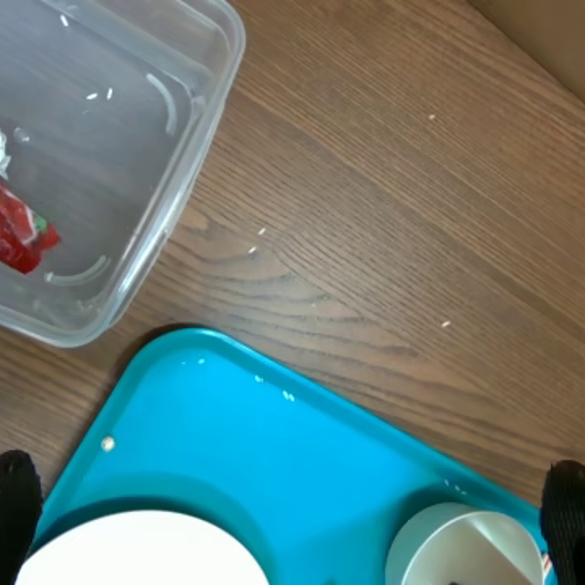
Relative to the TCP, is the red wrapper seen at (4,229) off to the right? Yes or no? no
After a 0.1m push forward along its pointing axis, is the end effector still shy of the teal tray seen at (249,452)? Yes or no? yes
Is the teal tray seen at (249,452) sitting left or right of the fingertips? left
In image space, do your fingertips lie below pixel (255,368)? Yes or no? yes
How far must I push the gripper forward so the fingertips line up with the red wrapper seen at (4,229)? 0.211m
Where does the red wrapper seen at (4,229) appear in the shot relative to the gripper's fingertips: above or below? above
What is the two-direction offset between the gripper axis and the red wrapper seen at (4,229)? left: 0.163m, then down: 0.026m
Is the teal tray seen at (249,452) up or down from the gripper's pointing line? down
